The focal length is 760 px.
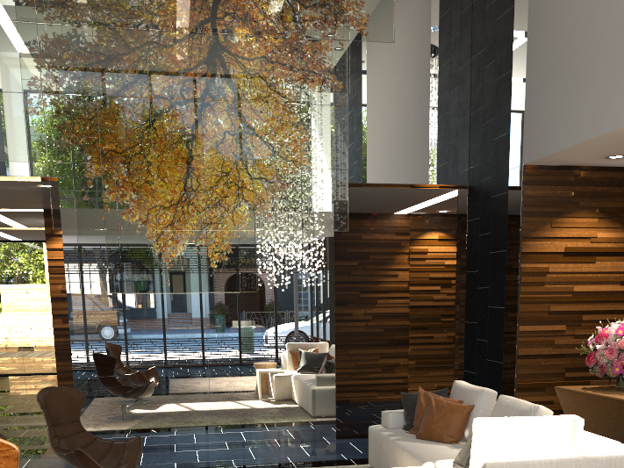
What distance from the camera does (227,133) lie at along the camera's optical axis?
7.46 metres

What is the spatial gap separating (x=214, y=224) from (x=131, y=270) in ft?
2.89

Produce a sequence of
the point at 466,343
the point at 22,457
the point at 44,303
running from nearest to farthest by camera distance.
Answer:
the point at 22,457, the point at 466,343, the point at 44,303

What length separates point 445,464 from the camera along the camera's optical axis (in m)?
5.18

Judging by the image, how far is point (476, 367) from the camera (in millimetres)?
8297

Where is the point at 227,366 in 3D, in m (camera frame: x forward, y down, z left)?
(8.19, 1.40, 0.92)

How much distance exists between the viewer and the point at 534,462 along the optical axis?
4.20 m

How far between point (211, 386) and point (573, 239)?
4008 millimetres

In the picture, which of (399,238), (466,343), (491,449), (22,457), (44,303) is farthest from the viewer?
(44,303)

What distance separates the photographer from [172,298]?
26.7 ft

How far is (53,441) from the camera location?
5.71 metres

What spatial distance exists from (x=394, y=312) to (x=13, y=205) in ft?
17.8

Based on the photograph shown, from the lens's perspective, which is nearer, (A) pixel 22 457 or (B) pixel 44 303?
(A) pixel 22 457

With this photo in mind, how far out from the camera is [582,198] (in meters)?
7.57

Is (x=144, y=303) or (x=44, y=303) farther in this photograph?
(x=44, y=303)

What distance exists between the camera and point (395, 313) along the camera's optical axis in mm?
11584

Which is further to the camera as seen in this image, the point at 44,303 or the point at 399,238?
the point at 44,303

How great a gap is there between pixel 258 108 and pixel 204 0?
3.23 feet

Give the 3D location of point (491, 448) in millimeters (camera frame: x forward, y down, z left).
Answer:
(4408, 1258, -1086)

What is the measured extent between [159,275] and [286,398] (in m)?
2.06

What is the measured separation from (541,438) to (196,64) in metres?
4.69

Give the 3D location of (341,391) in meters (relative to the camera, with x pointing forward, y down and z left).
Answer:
(11.35, 2.32, -0.45)

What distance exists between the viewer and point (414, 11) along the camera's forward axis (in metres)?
8.85
